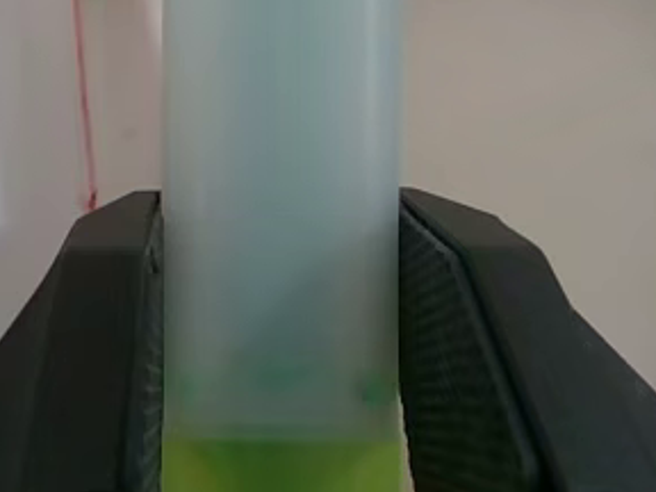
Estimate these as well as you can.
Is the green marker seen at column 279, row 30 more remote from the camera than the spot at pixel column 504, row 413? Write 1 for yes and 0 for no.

1

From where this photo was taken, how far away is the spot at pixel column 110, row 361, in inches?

2.6 in

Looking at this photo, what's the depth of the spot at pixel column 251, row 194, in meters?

0.088 m

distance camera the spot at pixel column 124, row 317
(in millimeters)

71 mm

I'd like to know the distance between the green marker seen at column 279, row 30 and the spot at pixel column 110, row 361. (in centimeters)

3.9 cm

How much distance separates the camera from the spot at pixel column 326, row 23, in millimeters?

89 mm

